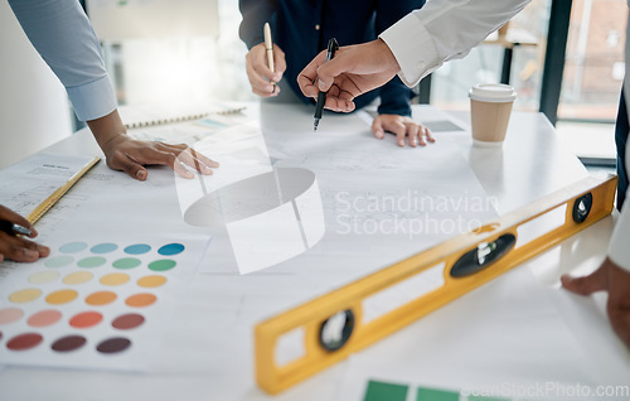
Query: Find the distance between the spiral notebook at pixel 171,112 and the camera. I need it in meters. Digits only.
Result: 1.609
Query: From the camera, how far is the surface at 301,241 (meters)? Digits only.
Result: 1.035
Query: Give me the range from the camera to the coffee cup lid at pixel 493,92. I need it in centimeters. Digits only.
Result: 134.8
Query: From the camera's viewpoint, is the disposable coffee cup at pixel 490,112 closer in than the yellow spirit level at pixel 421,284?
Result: Nope.
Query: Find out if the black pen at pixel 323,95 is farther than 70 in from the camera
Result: Nope.
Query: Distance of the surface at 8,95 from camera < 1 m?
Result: Nope.
